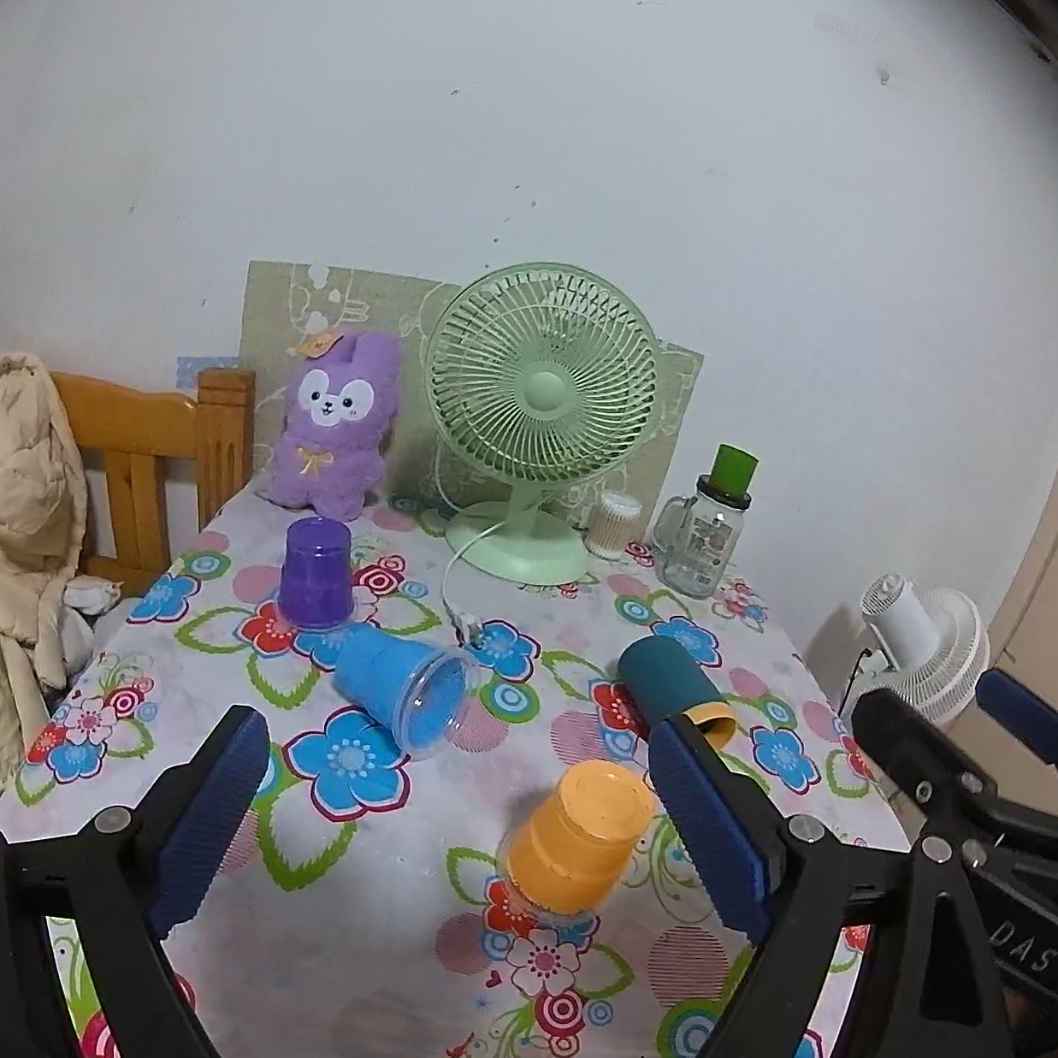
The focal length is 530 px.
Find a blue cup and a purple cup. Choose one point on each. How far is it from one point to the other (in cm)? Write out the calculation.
Blue cup: at (413, 687), depth ≈ 30.8 cm
Purple cup: at (313, 586), depth ≈ 41.2 cm
Gap in the image plane ≈ 10.5 cm
Depth gap = 41.2 - 30.8 = 10.4 cm
Straight-line distance = √(gap in the image plane² + depth gap²) = √(10.5² + 10.4²) = 14.8 cm
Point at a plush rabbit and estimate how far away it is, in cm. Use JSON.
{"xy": [342, 393], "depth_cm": 56.7}
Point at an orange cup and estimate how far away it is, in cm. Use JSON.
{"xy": [570, 853], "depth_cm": 23.0}
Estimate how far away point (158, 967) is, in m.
0.043
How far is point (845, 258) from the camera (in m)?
0.505
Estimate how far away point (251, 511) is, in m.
0.593
